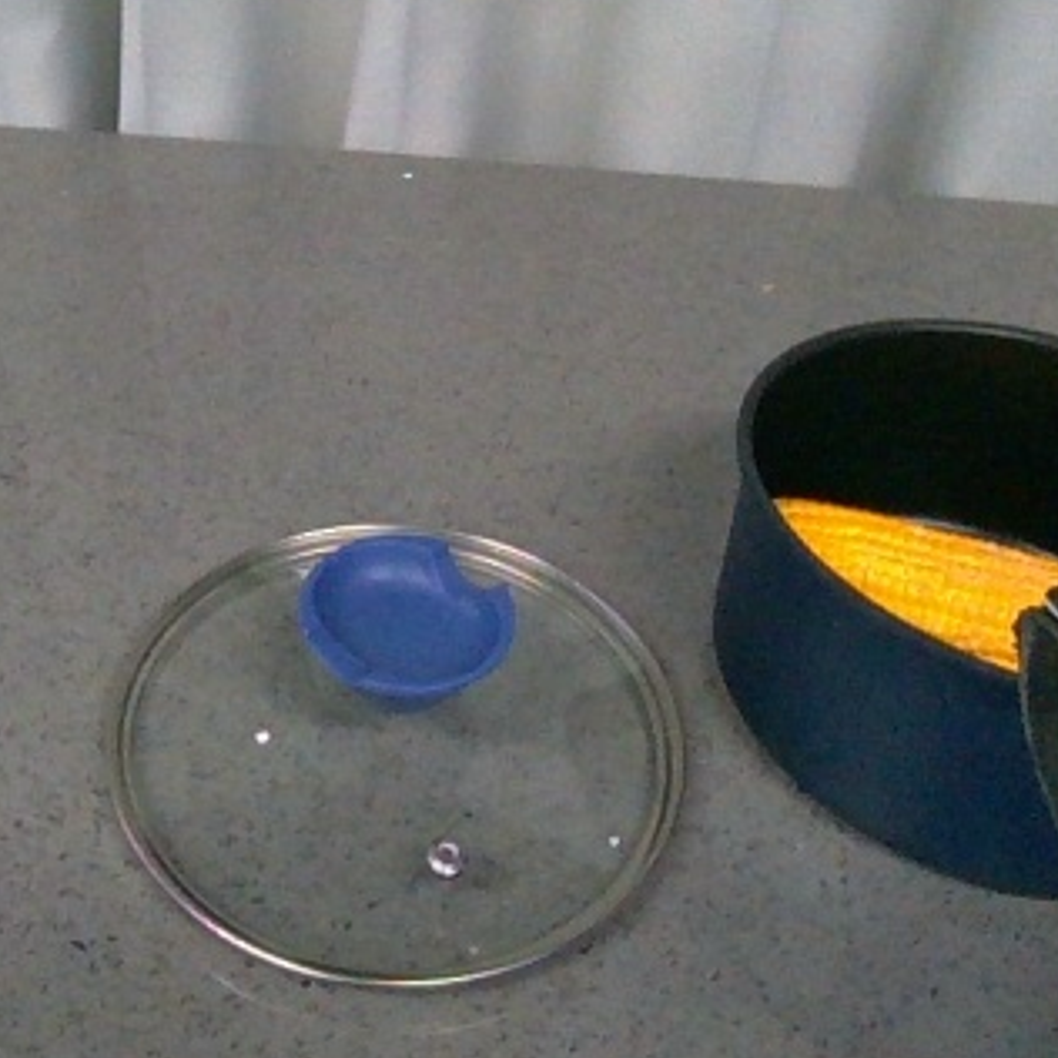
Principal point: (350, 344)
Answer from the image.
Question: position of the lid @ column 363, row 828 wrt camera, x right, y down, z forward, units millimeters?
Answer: 4, 135, 373

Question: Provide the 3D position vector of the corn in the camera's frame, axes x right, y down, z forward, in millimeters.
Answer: 188, 74, 411

